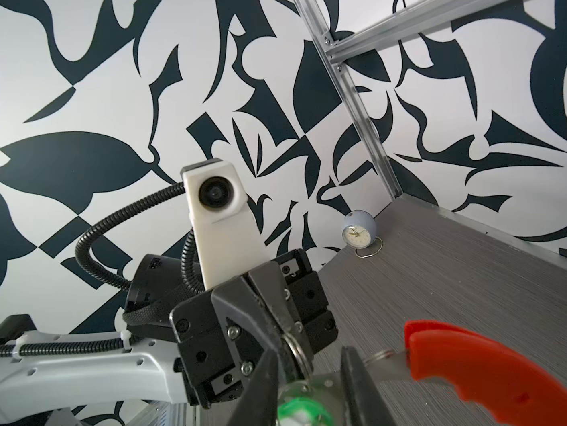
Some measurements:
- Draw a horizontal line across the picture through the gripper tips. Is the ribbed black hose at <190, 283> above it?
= yes
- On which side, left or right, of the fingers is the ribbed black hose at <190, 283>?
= left
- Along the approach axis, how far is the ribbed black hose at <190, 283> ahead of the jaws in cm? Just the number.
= 11.2
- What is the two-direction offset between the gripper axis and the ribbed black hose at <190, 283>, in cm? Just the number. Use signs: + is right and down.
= -9.7, 6.7
